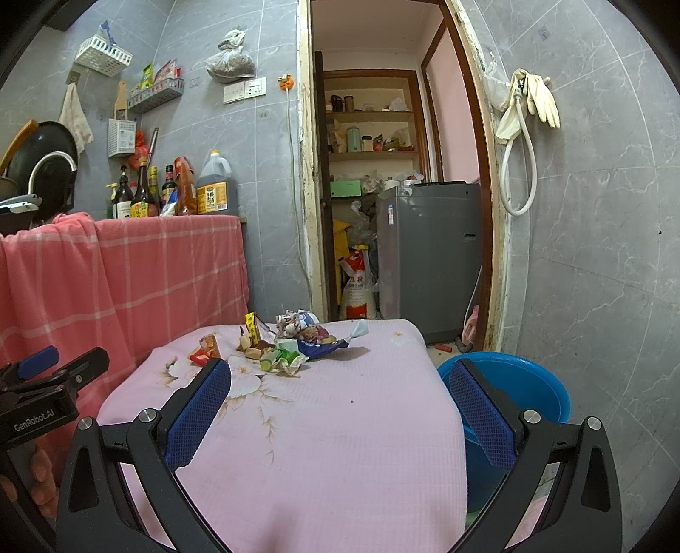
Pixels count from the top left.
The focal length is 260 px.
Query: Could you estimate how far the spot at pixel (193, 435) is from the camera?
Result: It's roughly 6.9cm from the lens.
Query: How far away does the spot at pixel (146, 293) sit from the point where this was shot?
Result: It's about 37.8cm away.
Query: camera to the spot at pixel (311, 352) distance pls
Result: Maybe 35.2cm.
